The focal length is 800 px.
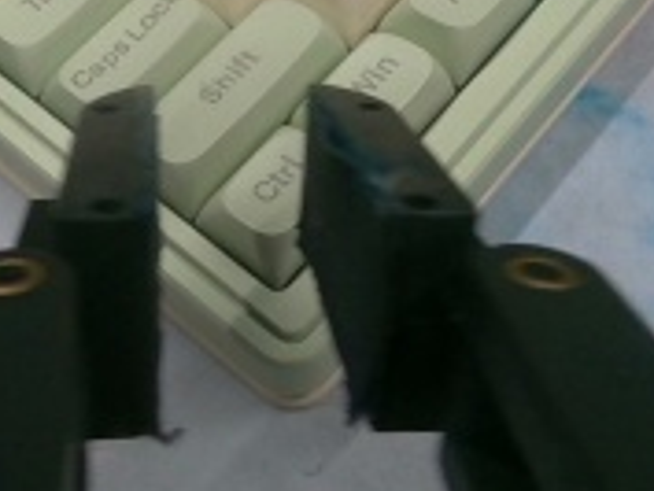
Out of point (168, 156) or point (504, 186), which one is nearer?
point (168, 156)

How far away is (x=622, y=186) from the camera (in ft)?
0.51

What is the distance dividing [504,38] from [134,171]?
3.24 inches

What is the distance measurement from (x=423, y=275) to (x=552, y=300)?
0.51 inches

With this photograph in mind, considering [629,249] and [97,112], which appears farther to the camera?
[629,249]

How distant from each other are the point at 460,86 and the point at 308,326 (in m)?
0.05

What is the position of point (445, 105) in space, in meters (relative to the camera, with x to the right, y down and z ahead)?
(0.019, -0.024, 0.139)

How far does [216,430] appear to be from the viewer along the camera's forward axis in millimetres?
137

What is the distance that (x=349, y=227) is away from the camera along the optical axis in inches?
3.62

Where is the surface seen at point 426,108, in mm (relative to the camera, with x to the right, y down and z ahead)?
(16, -22, 135)

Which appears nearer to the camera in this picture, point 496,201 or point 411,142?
point 411,142

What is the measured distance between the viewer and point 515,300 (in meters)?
0.08

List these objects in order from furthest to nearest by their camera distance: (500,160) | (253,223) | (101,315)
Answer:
(500,160) > (253,223) > (101,315)

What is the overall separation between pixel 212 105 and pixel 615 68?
8.3 cm

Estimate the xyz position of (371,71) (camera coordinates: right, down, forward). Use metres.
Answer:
(0.007, -0.028, 0.132)

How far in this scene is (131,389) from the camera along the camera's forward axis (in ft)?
0.28

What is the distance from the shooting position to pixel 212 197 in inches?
4.92

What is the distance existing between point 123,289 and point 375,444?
6.8cm

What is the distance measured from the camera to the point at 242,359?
13.0cm

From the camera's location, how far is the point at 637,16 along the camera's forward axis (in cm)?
16.4

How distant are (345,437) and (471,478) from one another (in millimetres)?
59

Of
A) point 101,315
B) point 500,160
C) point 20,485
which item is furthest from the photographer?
point 500,160

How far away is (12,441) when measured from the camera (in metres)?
0.06
